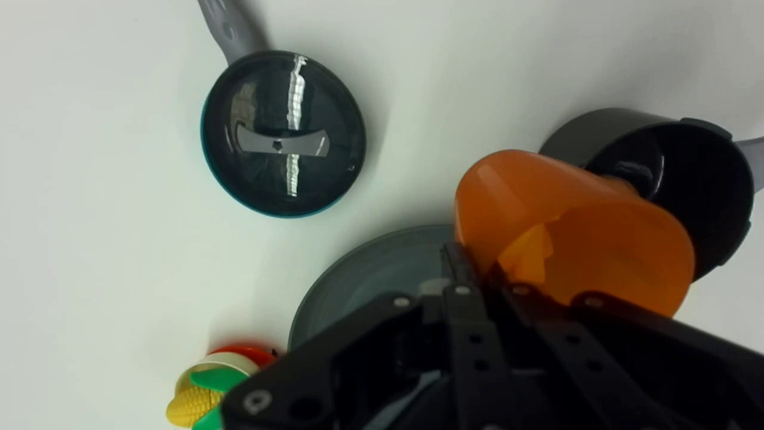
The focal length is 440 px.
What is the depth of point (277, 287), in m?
0.383
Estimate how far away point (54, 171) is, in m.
0.348
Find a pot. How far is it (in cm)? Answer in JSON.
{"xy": [710, 197], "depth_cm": 26.8}
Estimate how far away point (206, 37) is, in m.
0.310
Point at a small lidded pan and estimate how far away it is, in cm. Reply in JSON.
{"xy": [283, 135], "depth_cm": 30.6}
